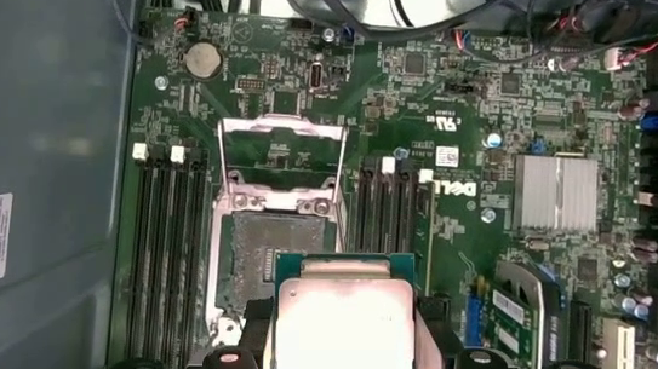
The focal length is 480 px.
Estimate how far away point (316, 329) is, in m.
0.147
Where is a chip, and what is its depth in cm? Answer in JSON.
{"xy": [510, 80], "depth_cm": 28.5}
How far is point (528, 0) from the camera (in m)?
0.285
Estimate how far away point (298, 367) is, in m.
0.147
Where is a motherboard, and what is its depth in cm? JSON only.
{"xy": [285, 134], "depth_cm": 27.8}
